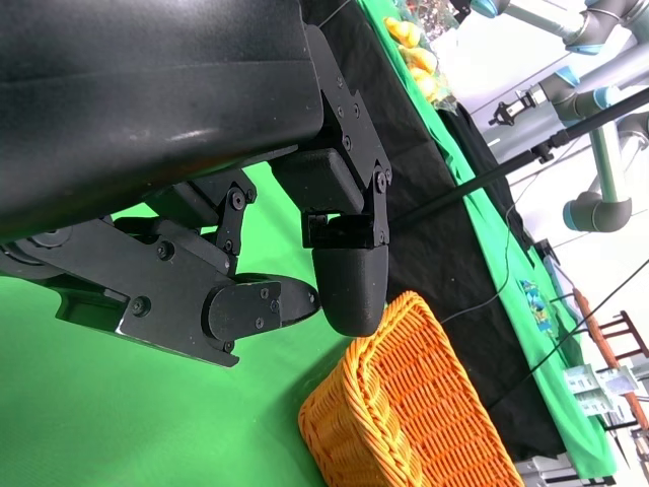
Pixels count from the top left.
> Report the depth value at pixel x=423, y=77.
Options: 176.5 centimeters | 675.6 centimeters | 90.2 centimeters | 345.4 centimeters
90.2 centimeters
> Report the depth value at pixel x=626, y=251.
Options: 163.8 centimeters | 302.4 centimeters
163.8 centimeters
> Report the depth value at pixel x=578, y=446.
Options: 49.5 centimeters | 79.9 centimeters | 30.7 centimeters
79.9 centimeters
